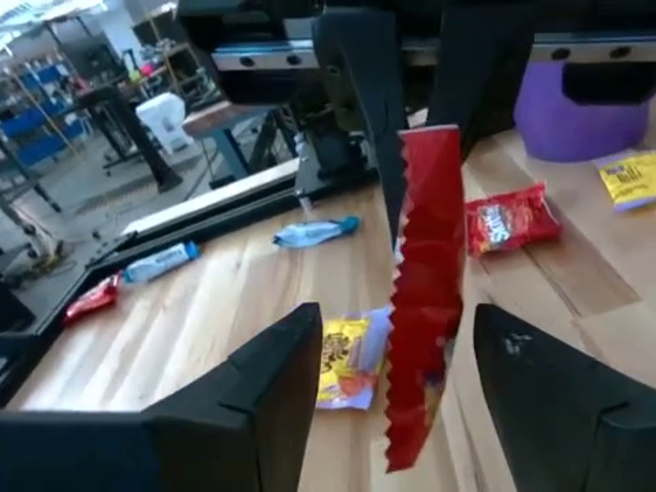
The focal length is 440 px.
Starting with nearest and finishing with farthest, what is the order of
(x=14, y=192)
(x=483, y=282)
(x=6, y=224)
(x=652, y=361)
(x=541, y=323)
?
(x=652, y=361), (x=541, y=323), (x=483, y=282), (x=6, y=224), (x=14, y=192)

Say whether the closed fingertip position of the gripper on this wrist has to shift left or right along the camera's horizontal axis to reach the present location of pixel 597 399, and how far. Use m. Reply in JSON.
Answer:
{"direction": "right", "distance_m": 0.019}

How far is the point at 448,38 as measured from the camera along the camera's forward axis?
13.5cm

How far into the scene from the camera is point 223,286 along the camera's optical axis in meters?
0.469

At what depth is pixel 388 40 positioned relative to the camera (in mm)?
141

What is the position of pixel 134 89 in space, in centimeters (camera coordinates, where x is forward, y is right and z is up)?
(512.4, -215.6, 175.3)

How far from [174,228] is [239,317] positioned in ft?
0.919

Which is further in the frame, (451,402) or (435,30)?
(451,402)

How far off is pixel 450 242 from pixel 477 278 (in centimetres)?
25.4

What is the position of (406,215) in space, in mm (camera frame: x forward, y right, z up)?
(84, 15, 6)

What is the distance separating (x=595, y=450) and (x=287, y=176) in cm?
57.3

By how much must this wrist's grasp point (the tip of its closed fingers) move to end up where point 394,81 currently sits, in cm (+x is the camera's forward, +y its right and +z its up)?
(3.5, 0.3, 7.4)

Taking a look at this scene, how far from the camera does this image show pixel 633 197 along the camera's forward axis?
30.4cm

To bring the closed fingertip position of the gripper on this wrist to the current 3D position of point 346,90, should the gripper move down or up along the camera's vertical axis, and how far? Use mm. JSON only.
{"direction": "up", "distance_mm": 79}

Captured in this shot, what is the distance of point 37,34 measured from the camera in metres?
4.812

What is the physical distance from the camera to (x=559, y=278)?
0.287 m

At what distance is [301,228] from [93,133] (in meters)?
6.281

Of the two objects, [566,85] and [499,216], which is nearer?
[566,85]

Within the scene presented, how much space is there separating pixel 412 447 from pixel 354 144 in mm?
472

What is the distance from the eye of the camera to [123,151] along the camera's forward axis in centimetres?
564.9

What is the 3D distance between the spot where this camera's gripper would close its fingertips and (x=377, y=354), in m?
0.187

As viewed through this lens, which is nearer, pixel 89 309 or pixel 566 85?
pixel 566 85

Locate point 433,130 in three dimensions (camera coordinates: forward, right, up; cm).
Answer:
(8.2, 2.0, 2.2)

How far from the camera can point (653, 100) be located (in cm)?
42.2

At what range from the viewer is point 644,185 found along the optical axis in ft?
1.006

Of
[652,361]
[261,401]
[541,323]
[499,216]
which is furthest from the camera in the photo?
[499,216]

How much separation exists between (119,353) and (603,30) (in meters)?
0.457
